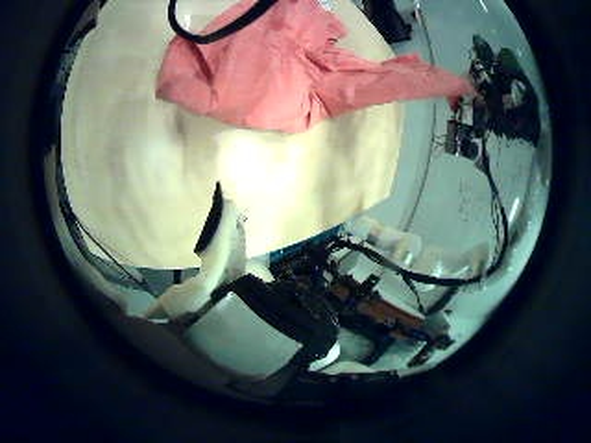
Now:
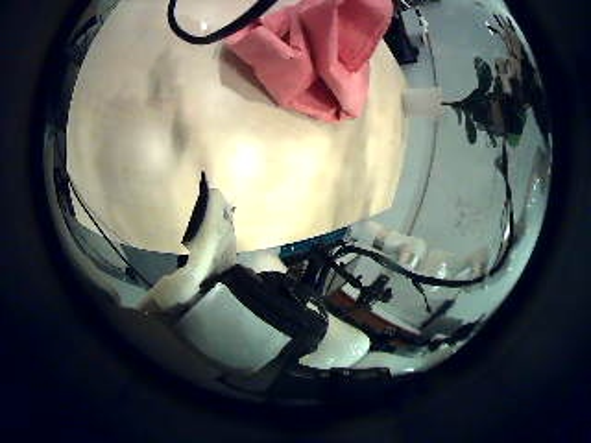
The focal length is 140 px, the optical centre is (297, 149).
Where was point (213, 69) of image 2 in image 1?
[159, 104]
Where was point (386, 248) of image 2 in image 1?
[380, 244]
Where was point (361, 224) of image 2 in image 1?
[355, 219]
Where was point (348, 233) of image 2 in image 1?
[342, 228]
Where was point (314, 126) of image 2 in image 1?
[284, 137]
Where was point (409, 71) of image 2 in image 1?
[401, 49]
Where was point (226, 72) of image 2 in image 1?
[172, 105]
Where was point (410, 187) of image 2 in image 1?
[411, 171]
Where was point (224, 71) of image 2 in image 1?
[170, 103]
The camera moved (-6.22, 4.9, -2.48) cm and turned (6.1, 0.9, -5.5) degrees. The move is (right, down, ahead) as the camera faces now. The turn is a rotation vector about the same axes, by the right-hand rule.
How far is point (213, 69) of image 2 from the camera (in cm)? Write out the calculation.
In image 1: (159, 104)
Lens distortion: too large to triangulate
Depth by eye ~ 15.8 cm
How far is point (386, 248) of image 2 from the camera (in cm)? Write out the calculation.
In image 1: (380, 244)
Lens distortion: too large to triangulate
Depth by eye ~ 37.9 cm
